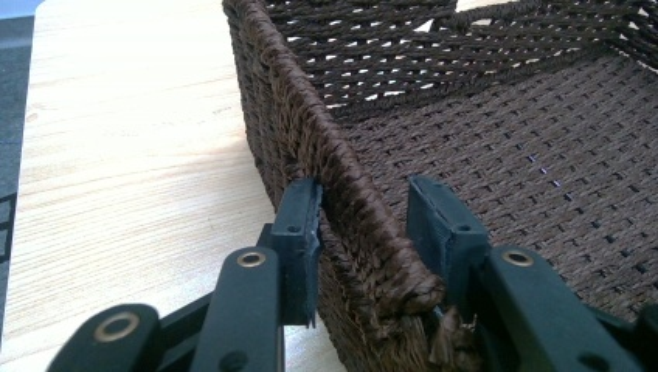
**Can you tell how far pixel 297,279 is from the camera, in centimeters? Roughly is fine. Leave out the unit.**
8

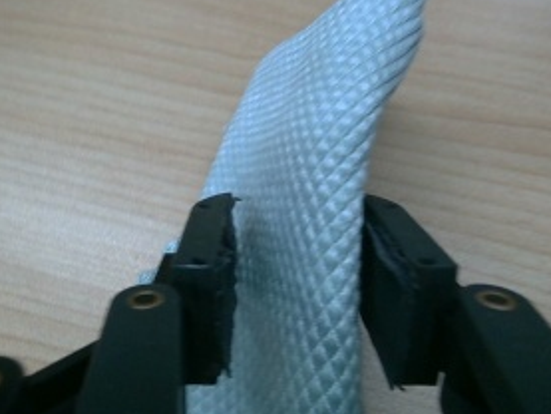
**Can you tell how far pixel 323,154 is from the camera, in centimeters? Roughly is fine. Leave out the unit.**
9

